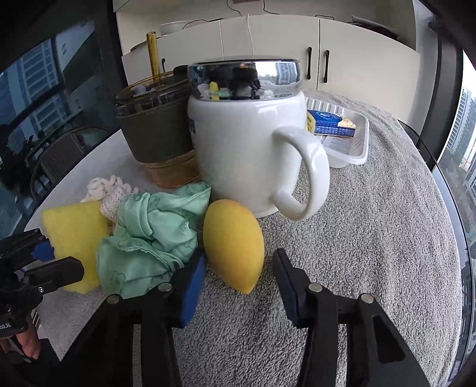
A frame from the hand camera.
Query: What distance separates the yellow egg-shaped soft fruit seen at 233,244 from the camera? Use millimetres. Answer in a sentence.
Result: The yellow egg-shaped soft fruit seen at 233,244 is at a depth of 101 millimetres.
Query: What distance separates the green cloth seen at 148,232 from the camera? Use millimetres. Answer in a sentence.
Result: The green cloth seen at 148,232 is at a depth of 98 millimetres.
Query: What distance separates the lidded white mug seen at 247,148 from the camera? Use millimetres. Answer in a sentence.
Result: The lidded white mug seen at 247,148 is at a depth of 102 millimetres.
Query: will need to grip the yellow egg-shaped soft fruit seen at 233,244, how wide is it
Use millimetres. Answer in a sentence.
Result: The physical width of the yellow egg-shaped soft fruit seen at 233,244 comes out to 37 millimetres.
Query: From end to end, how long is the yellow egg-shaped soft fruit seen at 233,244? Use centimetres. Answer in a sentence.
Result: The actual length of the yellow egg-shaped soft fruit seen at 233,244 is close to 5.8 centimetres.
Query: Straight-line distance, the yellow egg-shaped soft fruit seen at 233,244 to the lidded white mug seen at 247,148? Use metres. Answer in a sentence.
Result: The estimated distance from the lidded white mug seen at 247,148 to the yellow egg-shaped soft fruit seen at 233,244 is 0.055 metres.
